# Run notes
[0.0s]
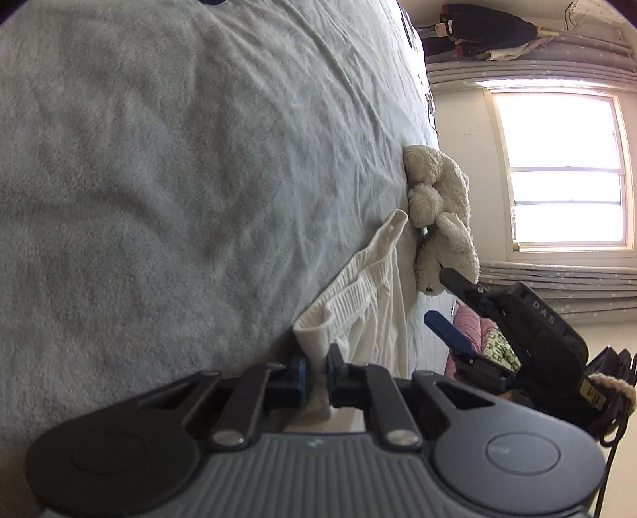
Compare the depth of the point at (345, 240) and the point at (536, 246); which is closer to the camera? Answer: The point at (345, 240) is closest.
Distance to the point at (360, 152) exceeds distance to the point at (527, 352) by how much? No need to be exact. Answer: It's 9 cm farther away.
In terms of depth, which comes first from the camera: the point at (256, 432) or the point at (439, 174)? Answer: The closer one is the point at (256, 432).
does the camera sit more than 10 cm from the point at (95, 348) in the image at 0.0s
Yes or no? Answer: No
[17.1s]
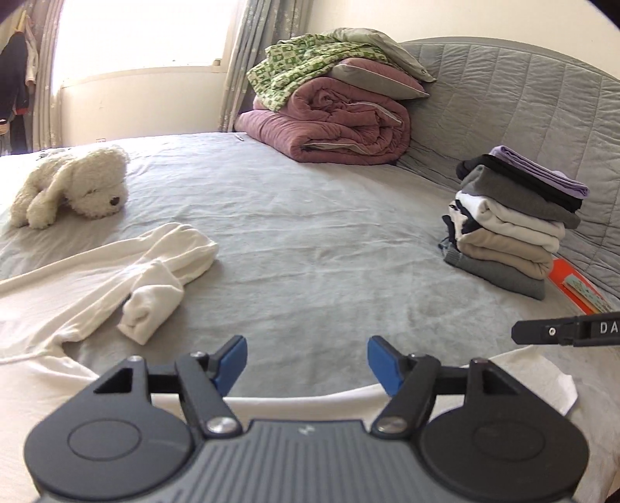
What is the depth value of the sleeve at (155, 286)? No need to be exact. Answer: About 22 cm.
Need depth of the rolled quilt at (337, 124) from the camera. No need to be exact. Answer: It's about 88 cm away.
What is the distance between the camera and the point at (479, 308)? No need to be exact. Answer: 33 cm or so.
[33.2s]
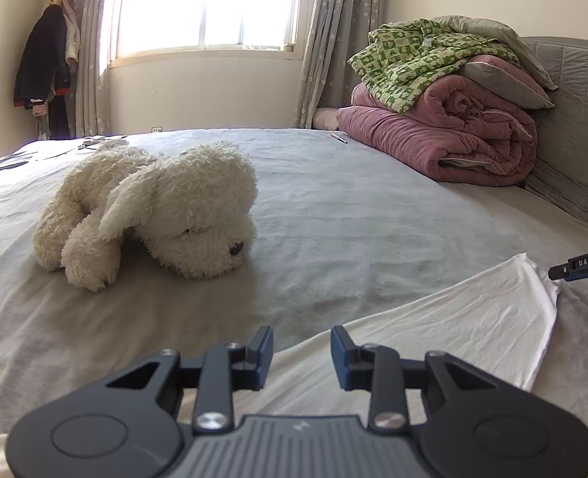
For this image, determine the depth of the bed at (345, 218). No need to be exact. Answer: The camera is 42 cm from the bed at (345, 218).
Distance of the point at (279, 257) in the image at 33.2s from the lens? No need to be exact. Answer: Around 32 cm.
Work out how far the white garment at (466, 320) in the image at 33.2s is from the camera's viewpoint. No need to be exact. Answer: 24 cm, roughly.
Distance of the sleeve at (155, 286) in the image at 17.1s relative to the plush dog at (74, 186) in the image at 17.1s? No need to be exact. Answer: About 32 cm.
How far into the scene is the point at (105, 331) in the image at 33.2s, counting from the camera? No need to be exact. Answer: Depth: 20 cm.
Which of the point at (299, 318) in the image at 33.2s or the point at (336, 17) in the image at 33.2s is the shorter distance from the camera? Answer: The closer one is the point at (299, 318) in the image at 33.2s.
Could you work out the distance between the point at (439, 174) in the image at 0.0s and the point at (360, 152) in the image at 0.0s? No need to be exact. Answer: It's about 28 cm.
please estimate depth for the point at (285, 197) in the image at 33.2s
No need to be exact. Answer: Roughly 48 cm.
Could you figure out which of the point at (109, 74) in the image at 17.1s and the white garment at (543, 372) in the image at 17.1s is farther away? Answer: The point at (109, 74) in the image at 17.1s, it's more distant.
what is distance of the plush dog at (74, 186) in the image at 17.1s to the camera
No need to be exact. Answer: 34 cm.
